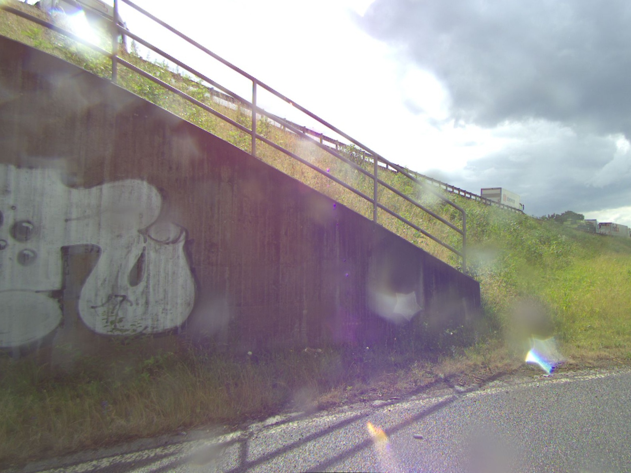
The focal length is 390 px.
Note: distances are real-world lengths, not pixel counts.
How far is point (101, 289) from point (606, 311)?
33.4ft

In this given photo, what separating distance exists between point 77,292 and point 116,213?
991 mm

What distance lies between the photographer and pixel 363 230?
252 inches

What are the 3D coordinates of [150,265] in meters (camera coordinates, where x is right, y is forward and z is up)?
(-2.09, 5.10, -0.36)

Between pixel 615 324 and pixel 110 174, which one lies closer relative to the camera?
pixel 110 174

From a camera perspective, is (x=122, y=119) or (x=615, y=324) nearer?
(x=122, y=119)

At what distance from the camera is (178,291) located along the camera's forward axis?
5.21m

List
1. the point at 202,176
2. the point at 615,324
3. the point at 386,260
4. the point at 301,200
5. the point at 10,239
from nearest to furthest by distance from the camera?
1. the point at 10,239
2. the point at 202,176
3. the point at 301,200
4. the point at 386,260
5. the point at 615,324

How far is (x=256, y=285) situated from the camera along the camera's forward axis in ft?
18.6

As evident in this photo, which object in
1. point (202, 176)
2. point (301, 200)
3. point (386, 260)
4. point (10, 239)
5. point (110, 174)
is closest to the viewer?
point (10, 239)

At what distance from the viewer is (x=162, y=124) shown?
206 inches

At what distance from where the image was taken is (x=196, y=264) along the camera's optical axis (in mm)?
5379

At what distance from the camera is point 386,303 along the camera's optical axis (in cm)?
637

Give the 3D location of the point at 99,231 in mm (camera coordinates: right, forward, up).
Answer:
(-2598, 4876, 52)

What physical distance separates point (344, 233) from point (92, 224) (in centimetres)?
345

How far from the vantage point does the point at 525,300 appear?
28.0 feet

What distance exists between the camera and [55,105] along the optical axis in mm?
4719

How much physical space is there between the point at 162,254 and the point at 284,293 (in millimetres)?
1730

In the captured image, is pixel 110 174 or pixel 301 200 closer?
pixel 110 174

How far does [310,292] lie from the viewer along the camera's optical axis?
5916mm

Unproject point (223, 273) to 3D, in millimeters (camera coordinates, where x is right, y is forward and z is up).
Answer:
(-1268, 5468, -500)

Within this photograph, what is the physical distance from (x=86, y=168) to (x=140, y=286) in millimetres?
1516

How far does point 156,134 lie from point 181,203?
903mm
